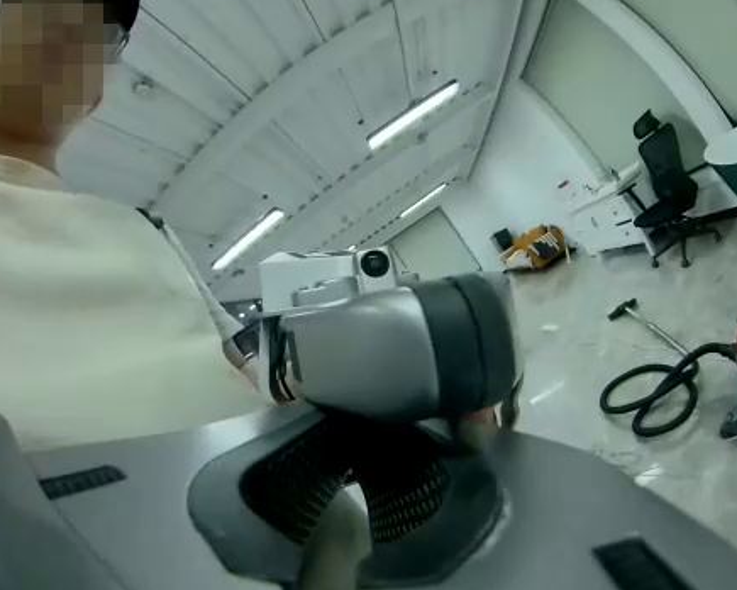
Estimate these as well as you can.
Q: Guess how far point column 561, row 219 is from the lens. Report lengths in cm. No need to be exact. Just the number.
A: 367
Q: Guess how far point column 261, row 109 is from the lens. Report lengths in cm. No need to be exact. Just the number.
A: 155
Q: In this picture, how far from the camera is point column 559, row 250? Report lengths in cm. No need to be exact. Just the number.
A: 387
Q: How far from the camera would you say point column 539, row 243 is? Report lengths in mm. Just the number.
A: 4026
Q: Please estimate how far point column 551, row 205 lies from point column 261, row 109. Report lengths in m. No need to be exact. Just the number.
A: 4.48
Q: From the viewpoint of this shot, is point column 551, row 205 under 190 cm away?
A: No.
